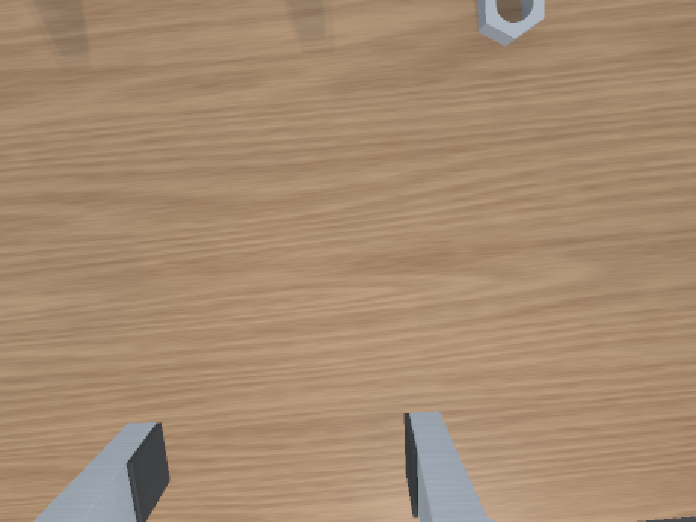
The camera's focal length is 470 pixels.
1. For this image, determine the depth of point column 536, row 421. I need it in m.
~0.192 m.
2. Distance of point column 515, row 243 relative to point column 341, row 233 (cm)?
~6.7 cm.
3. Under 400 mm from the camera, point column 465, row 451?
Yes.
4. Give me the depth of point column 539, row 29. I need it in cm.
~16.5 cm.
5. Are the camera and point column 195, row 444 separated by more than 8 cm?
Yes.
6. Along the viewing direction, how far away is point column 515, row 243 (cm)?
~17.9 cm.
